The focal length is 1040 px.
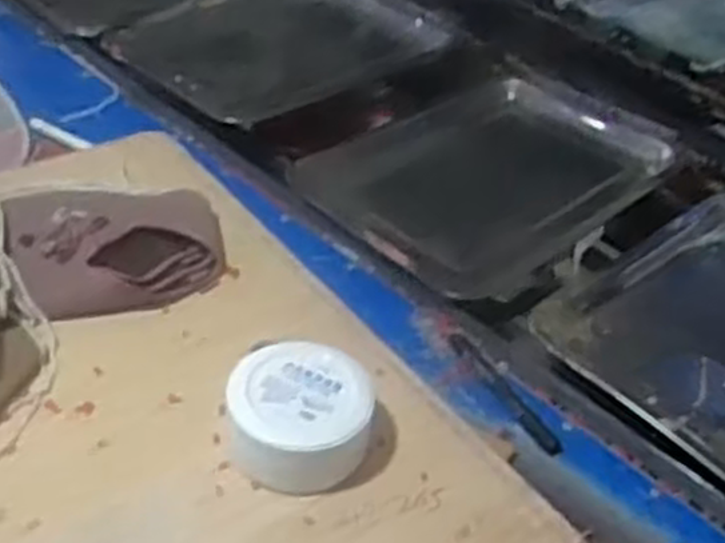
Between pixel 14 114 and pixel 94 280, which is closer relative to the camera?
pixel 94 280

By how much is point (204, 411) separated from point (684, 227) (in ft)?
1.759

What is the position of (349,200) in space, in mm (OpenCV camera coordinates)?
(-13, -70, 1032)

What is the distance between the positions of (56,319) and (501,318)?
0.369 meters

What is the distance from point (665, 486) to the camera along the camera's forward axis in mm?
794

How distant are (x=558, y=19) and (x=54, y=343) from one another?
2.645ft

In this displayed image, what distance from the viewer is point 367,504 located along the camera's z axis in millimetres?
733

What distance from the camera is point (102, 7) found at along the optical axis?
1.524m

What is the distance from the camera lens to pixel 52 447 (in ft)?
2.425

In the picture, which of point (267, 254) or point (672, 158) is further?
point (672, 158)

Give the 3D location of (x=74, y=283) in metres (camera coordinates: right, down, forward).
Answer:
(-0.235, 0.010, 0.850)

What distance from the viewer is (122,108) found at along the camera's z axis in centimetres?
114.8

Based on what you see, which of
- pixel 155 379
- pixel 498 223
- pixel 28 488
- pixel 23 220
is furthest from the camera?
pixel 498 223

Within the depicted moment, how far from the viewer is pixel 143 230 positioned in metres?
0.890

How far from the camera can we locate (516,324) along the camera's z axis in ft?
2.916

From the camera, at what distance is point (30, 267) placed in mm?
851

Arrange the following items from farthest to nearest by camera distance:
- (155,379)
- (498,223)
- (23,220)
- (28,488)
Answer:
1. (498,223)
2. (23,220)
3. (155,379)
4. (28,488)

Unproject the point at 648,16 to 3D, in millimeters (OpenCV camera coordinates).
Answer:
(399, -356, 1437)

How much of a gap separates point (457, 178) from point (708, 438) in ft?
1.316

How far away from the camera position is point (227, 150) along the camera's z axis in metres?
1.087

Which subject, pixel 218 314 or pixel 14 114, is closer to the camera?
pixel 218 314

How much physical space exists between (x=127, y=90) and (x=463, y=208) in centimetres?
44.4

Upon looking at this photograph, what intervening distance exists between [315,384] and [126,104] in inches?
21.81
